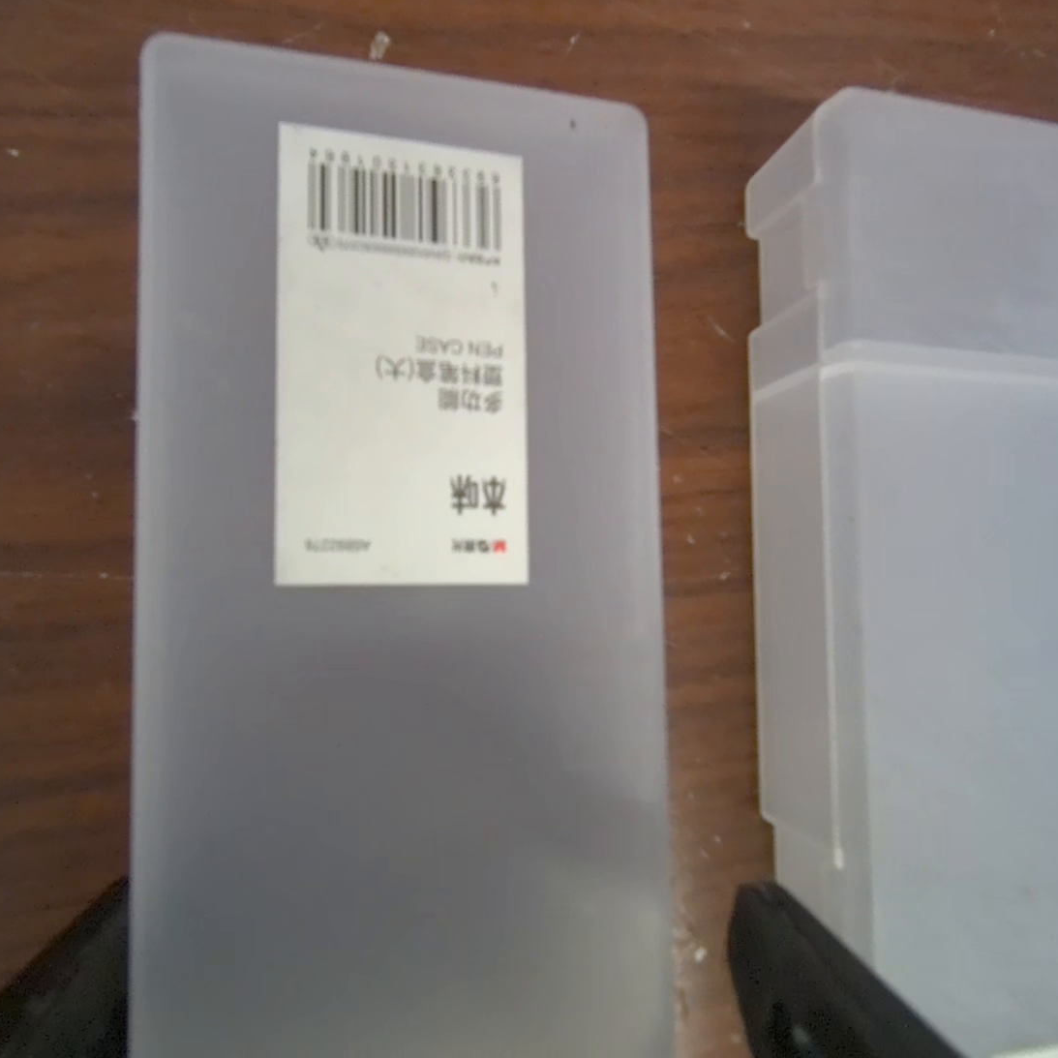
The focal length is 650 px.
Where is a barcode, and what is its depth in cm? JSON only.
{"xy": [397, 200], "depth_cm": 8.6}
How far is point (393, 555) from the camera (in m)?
0.08
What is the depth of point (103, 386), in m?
0.10
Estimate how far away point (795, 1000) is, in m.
0.07
